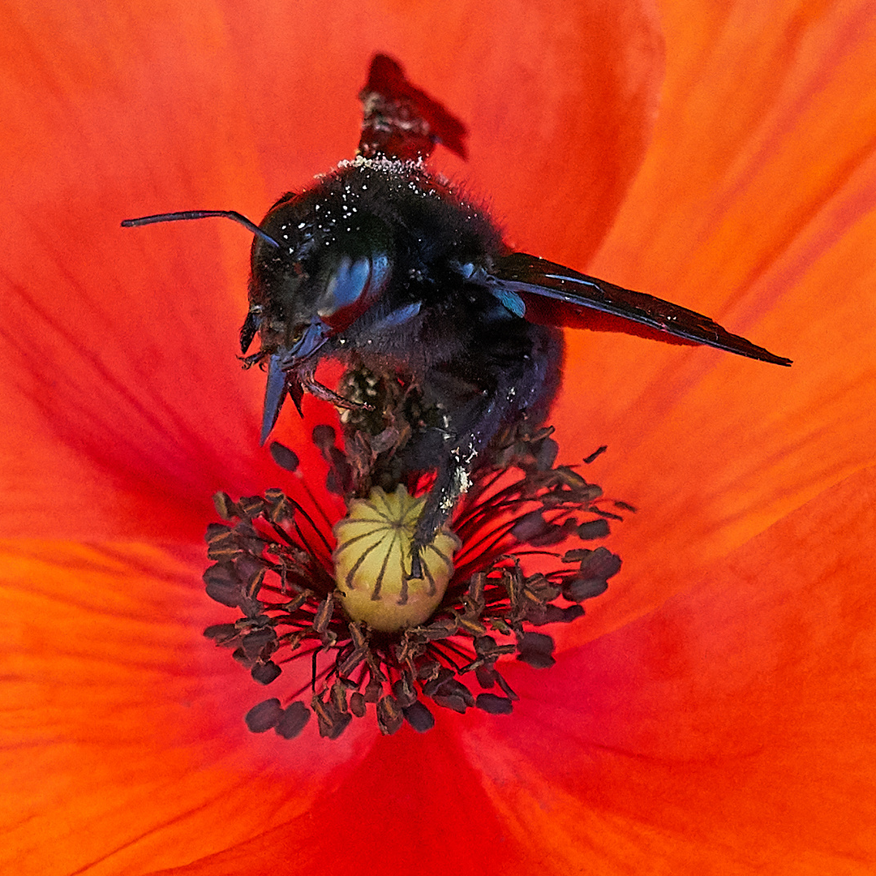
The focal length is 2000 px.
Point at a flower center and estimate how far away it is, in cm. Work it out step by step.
Location: (371, 594)
Edges: (208, 632), (629, 507)
Apparent span = √((629 − 208)² + (632 − 507)²) = 439 px
Physical span ≈ 2.9 cm
Depth = focal length × physical span ÷ apparent span = 2000 × 2.9 ÷ 439 = 13.2 cm
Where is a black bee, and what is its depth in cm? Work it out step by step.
Location: (423, 295)
Edges: (127, 221), (789, 360)
Apparent span = √((789 − 127)² + (360 − 221)²) = 676 px
Physical span ≈ 3.8 cm
Depth = focal length × physical span ÷ apparent span = 2000 × 3.8 ÷ 676 = 11.2 cm
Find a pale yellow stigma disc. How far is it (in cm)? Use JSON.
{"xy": [388, 561], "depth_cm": 12.9}
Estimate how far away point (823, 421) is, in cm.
13.5
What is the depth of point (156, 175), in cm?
13.5
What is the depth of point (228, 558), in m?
0.13
